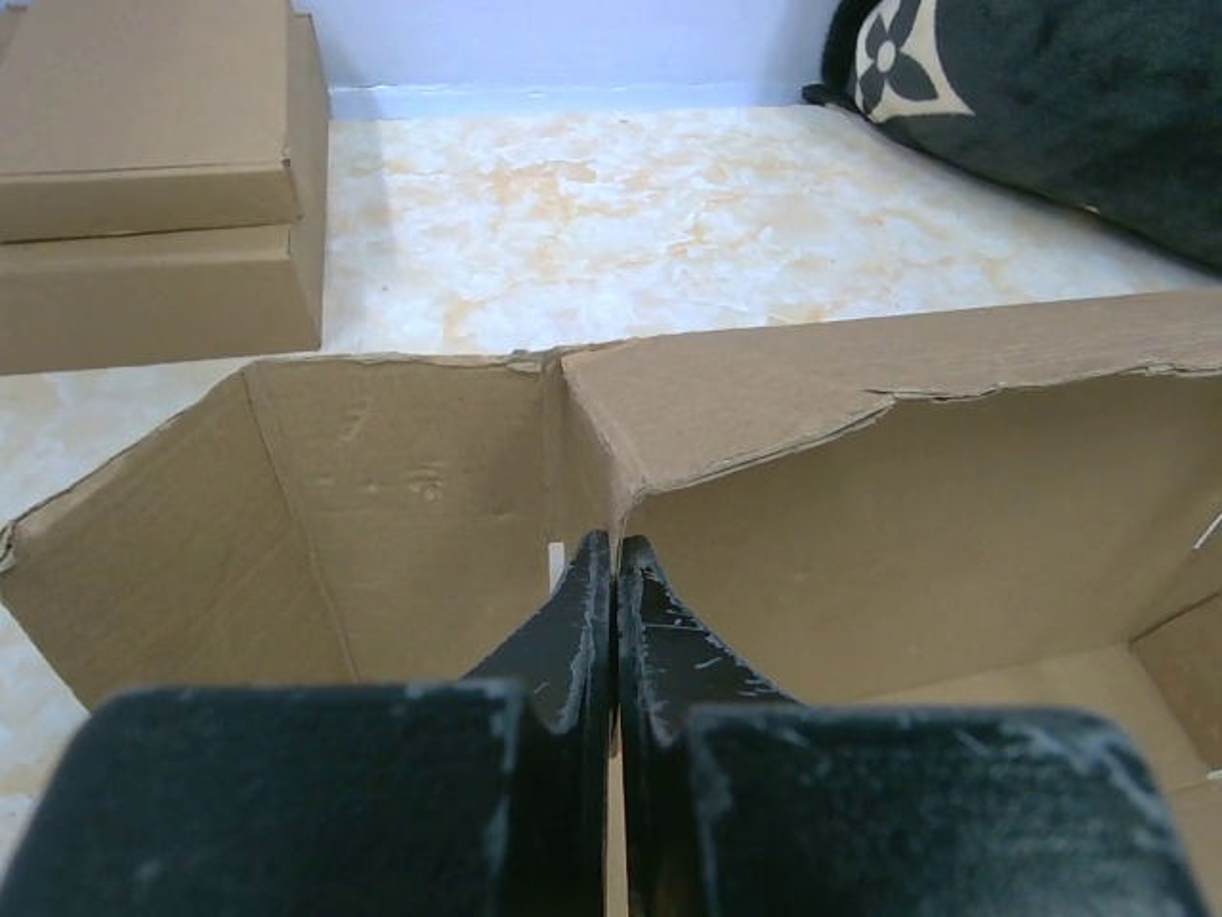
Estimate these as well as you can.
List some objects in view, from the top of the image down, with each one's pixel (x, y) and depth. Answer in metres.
black pillow: [1112, 109], 0.440 m
closed cardboard box: [117, 115], 0.346 m
closed cardboard box: [207, 293], 0.349 m

